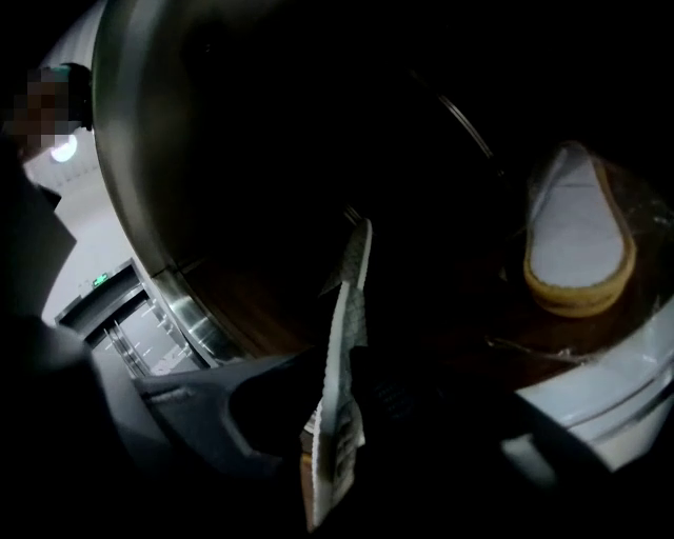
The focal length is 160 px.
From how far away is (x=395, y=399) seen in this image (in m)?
0.056
